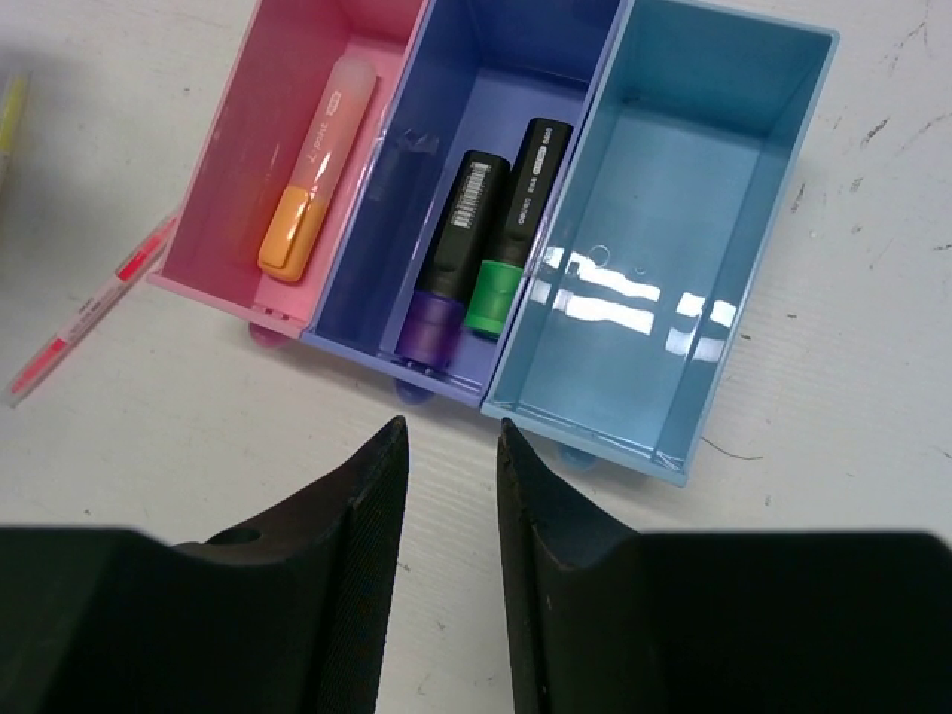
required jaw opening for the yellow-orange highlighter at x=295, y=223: 2.2 centimetres
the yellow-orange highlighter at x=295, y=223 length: 11.9 centimetres
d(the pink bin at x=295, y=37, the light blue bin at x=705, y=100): 18.9 centimetres
